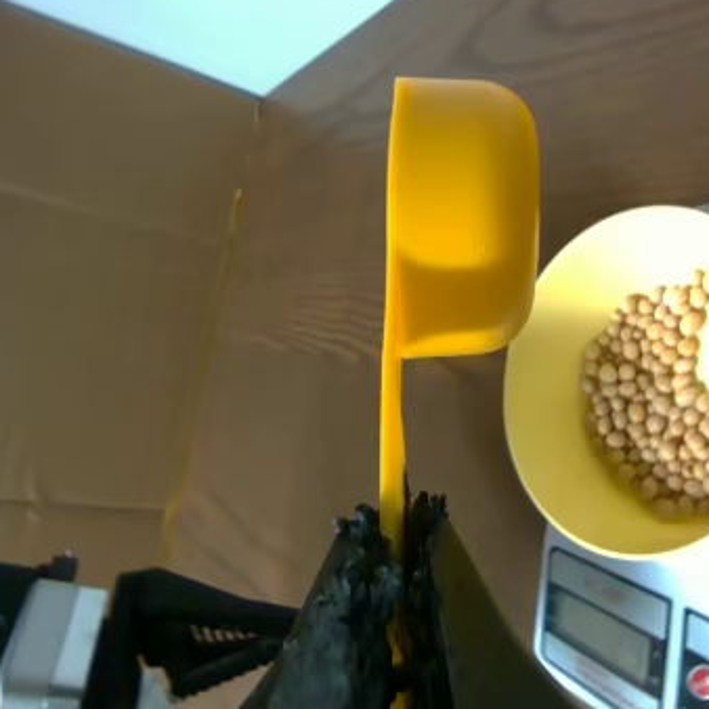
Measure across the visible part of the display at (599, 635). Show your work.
True span ≈ 5.0 cm
Edges: (553, 609), (649, 664)
Span in pixels = sqrt((649 - 553)^2 + (664 - 609)^2) = 111 px
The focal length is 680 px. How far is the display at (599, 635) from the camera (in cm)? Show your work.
Depth = focal length * true span / span in pixels = 680 * 5.0 / 111 = 30.6 cm
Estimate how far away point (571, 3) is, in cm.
42.3
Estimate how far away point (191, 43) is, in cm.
84.9
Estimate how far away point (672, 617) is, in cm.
26.5
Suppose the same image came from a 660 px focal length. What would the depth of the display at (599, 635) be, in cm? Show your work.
Depth = focal length * true span / span in pixels = 660 * 5.0 / 111 = 29.7 cm
